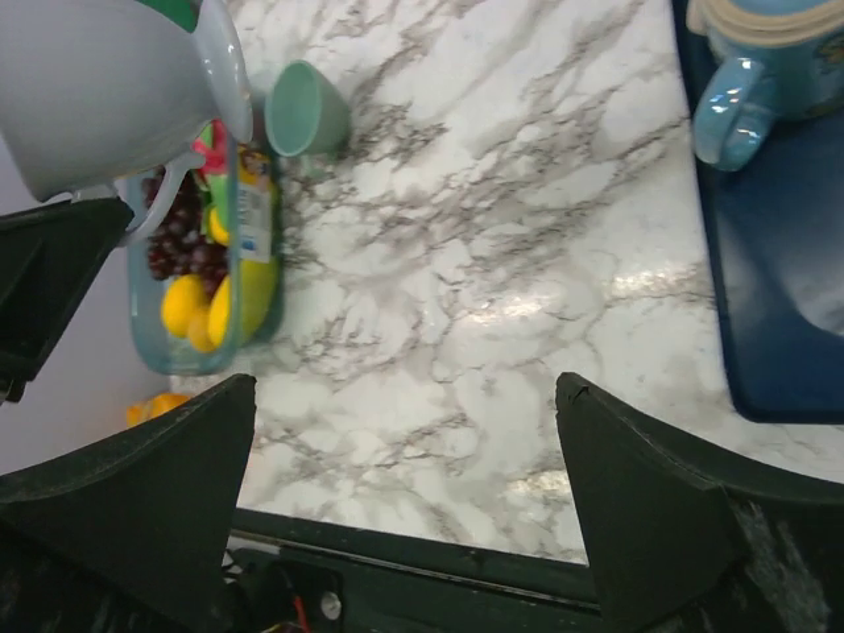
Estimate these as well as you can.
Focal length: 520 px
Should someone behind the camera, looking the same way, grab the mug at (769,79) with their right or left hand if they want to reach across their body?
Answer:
Left
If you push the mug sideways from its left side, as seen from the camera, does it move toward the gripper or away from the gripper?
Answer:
Away from the gripper
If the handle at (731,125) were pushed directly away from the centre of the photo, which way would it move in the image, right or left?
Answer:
Right
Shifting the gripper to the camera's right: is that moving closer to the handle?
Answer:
Yes
